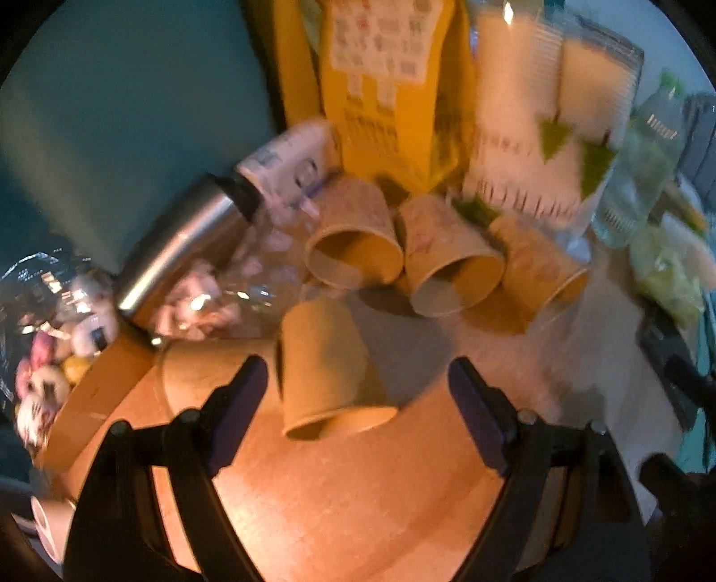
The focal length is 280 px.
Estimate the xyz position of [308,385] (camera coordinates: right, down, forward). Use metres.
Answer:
(-0.024, 0.049, 0.136)

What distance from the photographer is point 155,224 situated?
20.7 centimetres

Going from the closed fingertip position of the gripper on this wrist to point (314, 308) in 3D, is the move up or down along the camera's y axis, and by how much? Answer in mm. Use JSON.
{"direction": "up", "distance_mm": 24}

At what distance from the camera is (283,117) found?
0.255 meters

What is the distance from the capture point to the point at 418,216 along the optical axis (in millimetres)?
199

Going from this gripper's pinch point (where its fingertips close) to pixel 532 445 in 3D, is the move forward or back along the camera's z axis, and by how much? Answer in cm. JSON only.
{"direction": "back", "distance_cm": 7.5}

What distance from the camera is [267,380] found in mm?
113

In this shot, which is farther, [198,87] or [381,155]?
[381,155]

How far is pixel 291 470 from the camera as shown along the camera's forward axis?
16.2 centimetres

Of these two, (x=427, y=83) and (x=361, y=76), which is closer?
(x=427, y=83)

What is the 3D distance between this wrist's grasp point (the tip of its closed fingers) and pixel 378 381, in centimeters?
3.0

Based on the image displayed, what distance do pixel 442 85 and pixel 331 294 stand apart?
0.662 ft

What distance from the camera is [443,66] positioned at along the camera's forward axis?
14.9cm

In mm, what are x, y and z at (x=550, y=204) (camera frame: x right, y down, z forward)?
(174, -77, 190)

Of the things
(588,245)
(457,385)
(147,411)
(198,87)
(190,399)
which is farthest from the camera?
(588,245)

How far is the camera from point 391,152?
0.758 feet

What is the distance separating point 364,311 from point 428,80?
0.623 ft

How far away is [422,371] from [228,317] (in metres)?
0.153

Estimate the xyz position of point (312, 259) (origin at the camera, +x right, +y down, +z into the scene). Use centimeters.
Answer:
(-3.4, -2.5, 21.7)

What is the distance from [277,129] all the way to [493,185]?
0.760 ft

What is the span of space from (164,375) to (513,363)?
0.818ft

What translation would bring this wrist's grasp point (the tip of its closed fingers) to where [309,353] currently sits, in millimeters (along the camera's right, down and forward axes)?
(-25, 0, 19)

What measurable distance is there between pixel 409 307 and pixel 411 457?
11.7 centimetres

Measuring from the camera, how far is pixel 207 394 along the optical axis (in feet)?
0.458

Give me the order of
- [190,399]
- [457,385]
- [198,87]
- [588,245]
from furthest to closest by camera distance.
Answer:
1. [588,245]
2. [198,87]
3. [190,399]
4. [457,385]

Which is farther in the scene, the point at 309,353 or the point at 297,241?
the point at 297,241

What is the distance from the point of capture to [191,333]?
186mm
